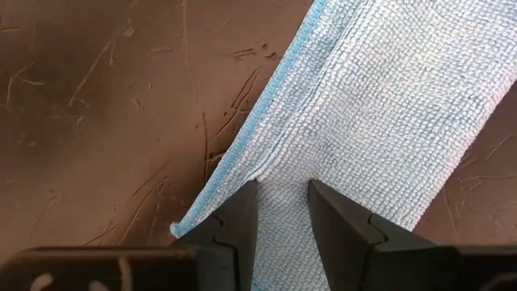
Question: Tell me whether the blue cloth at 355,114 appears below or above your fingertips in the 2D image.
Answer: Above

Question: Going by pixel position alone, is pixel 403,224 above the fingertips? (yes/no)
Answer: No

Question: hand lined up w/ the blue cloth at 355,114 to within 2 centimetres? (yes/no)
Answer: No

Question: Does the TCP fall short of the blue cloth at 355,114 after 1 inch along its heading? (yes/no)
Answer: No

